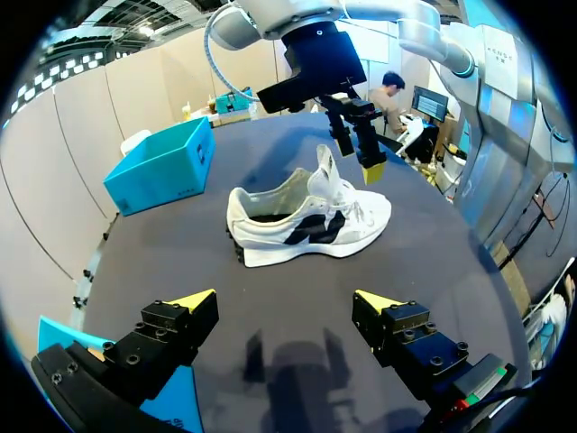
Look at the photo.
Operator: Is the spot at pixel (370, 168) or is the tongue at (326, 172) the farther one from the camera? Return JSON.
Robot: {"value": "tongue at (326, 172)"}
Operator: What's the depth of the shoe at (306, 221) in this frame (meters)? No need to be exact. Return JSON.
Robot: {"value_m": 0.26}
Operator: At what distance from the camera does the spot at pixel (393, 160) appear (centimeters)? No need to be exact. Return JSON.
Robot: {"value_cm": 54}
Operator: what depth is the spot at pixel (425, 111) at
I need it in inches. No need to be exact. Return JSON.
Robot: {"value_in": 67}
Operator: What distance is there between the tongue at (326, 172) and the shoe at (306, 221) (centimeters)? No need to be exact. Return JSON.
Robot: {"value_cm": 7}
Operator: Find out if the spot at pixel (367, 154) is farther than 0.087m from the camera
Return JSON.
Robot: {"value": true}
